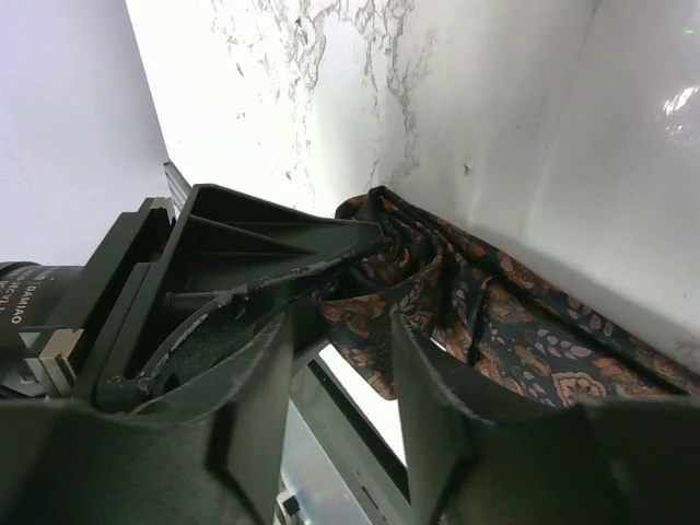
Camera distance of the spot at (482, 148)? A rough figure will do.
That's 0.14 meters.
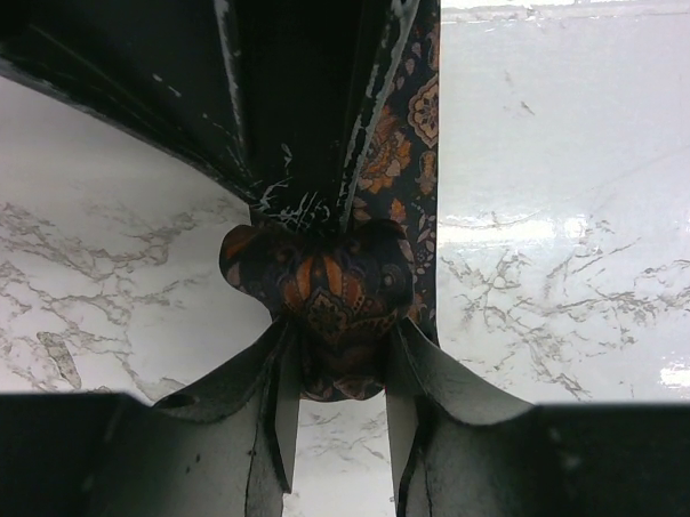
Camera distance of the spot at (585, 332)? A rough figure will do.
That's 0.17 meters.
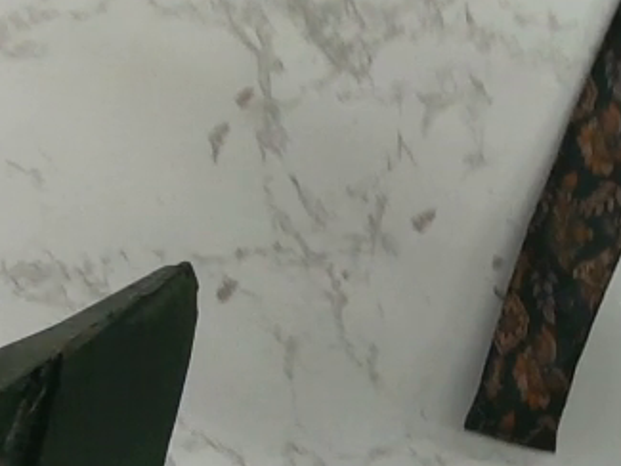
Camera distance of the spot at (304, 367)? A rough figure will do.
That's 0.31 meters.
